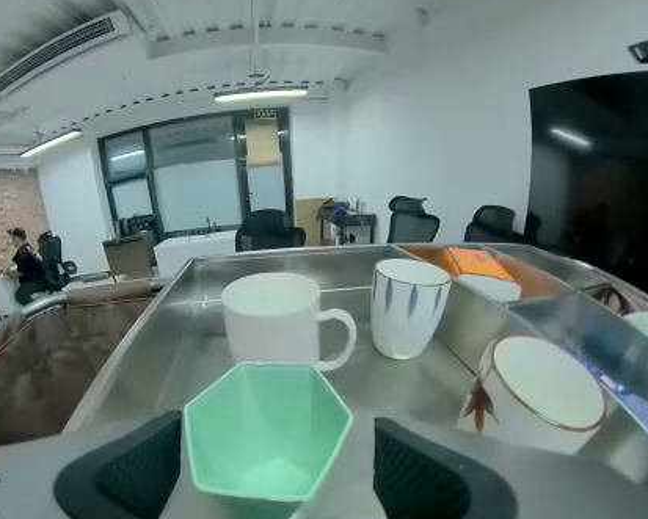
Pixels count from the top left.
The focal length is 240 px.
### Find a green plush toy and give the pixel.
I don't see any green plush toy in this image.

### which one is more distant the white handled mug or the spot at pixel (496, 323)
the spot at pixel (496, 323)

